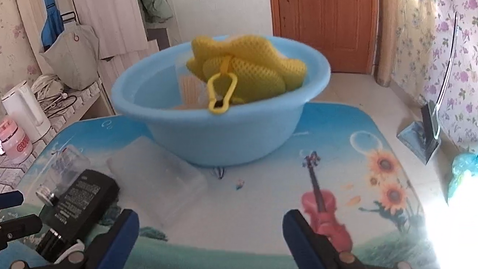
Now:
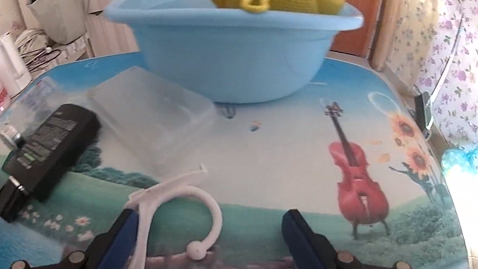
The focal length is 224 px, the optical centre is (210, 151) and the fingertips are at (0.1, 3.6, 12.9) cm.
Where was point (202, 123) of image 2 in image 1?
[194, 190]
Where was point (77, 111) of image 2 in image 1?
[99, 177]
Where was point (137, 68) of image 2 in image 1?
[145, 138]
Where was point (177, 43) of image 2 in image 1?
[169, 131]
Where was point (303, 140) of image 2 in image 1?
[279, 194]
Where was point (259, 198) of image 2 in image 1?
[239, 245]
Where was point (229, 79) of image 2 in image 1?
[214, 151]
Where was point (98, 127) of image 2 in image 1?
[117, 190]
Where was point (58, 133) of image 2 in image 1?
[86, 196]
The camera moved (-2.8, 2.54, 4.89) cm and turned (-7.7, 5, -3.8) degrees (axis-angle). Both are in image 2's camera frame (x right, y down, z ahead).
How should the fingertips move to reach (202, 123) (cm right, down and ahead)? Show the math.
Match in image 1: (194, 190)
Lens distortion: small
Corrected for the turn = (194, 190) rotated by (7.7, -5, 3.8) degrees = (173, 158)
Parallax in y = 158 - 123 = 35 px
Pixels from centre = 158 - 151 = 7 px
Depth = (focal length * move down - pixels from centre * move ahead) / parallax = (224 * 2.54 - 7 * 4.89) / 35 = (568.96 - 34.23) / 35 = 534.73 / 35 = 15.3 cm
Right of the camera = (x - centre x) * depth / focal length = (202 - 210) * 15.3 / 224 = -0.5 cm
Down from the camera = (y - centre y) * depth / focal length = (123 - 151) * 15.3 / 224 = -1.9 cm
From the fingertips = (right, down, depth) - fingertips = (-0.5, -1.9, 15.3) - (0.1, 3.6, 12.9) = (-0.6, -5.5, 2.4) cm
Between the fingers? no
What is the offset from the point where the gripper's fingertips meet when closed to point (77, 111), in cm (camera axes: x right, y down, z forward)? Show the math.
Match in image 1: (99, 177)
Lens distortion: too large to triangulate
Depth ≈ 16.9 cm
Right of the camera ≈ -11.7 cm
Down from the camera ≈ -3.5 cm
From the fingertips = (right, down, depth) - fingertips = (-11.7, -3.5, 16.9) - (0.1, 3.6, 12.9) = (-11.8, -7.1, 4.0) cm
Between the fingers? no
